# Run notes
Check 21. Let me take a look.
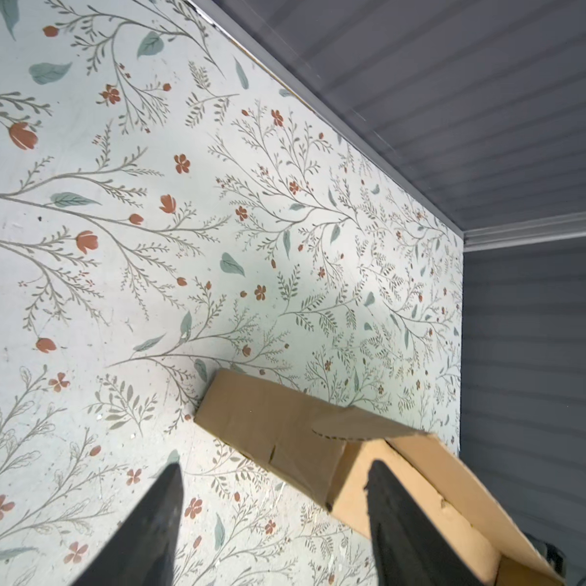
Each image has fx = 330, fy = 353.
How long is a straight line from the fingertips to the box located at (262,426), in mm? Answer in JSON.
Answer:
{"estimate_mm": 142}
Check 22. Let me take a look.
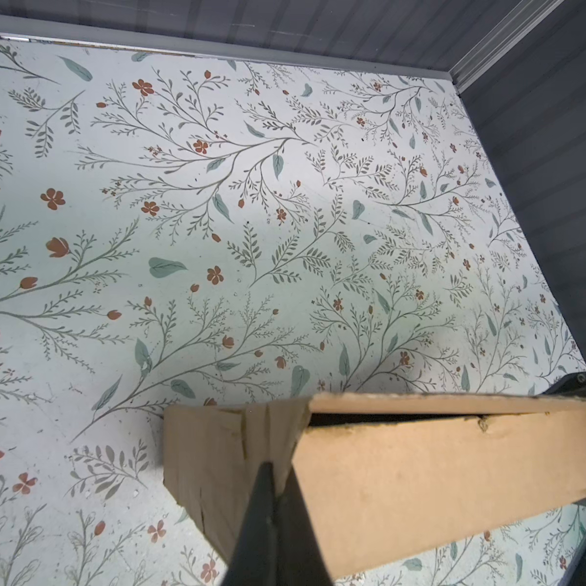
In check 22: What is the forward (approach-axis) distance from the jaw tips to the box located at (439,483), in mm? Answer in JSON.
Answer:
{"estimate_mm": 30}
